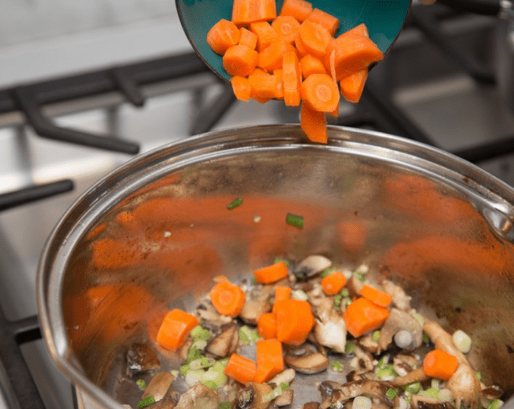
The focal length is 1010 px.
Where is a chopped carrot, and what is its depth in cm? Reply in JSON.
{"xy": [353, 54], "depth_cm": 57.6}
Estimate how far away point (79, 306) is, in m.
0.57
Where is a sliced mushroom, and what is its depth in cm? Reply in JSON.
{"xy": [306, 360], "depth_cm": 61.6}
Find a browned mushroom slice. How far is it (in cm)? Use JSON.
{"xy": [400, 326], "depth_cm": 62.5}
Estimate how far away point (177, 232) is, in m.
0.63
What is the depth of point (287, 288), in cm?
64.3
